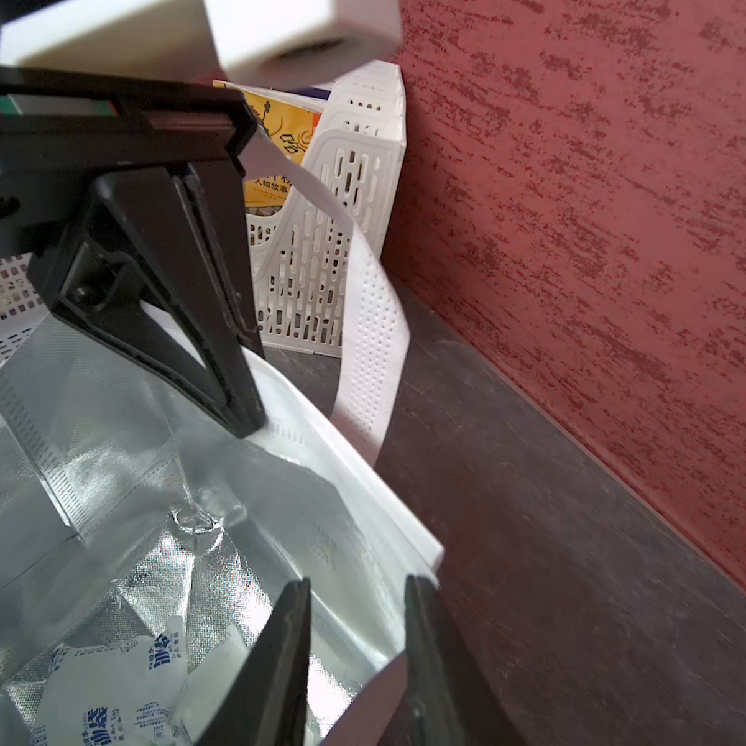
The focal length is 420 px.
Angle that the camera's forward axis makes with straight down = 46°
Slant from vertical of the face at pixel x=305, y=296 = 2°
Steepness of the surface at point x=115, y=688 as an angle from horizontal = 5°
